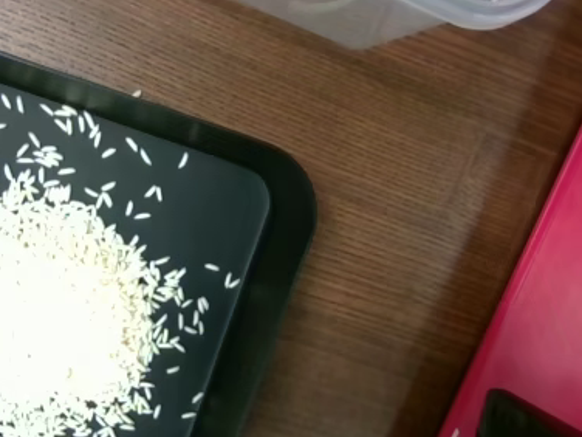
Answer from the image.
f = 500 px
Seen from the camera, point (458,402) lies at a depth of 24.8 cm.
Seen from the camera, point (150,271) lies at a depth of 20.8 cm.
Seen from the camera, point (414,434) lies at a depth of 24.7 cm.
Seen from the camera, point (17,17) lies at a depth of 18.8 cm.
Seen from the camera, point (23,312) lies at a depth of 20.0 cm.
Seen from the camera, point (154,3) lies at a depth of 19.8 cm.
